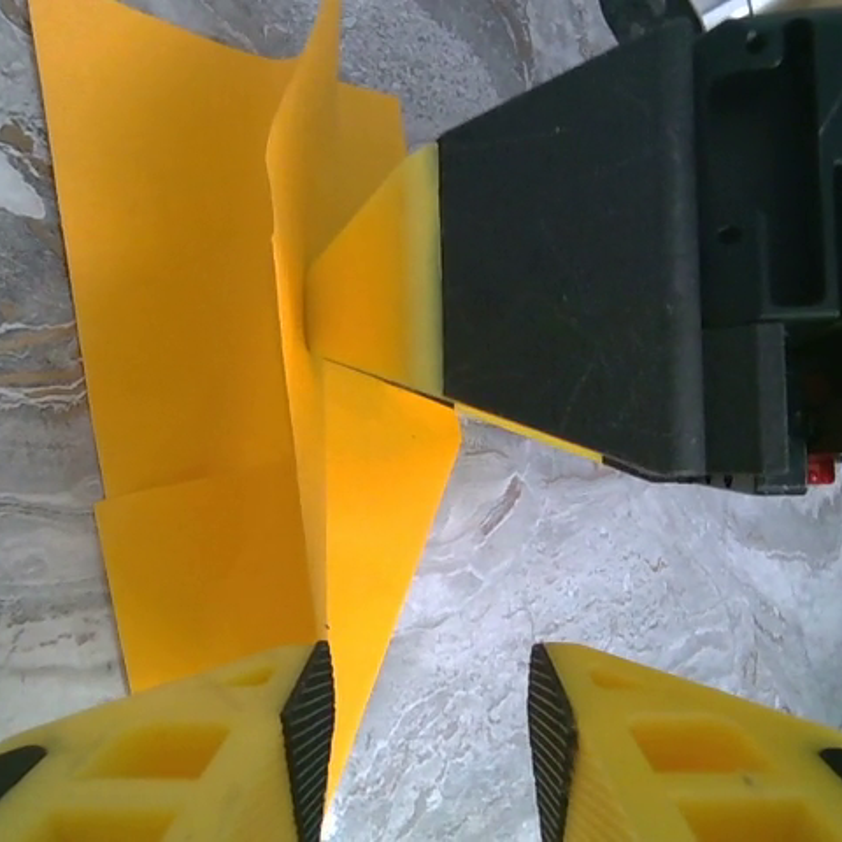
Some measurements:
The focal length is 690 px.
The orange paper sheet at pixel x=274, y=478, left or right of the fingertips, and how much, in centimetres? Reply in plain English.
The TCP must translate sideways to align with the orange paper sheet at pixel x=274, y=478, by 3.4 cm left.

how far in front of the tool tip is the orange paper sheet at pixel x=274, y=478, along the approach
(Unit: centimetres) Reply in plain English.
Along where the gripper points, the separation between its tips and the orange paper sheet at pixel x=274, y=478 is 6.0 cm.

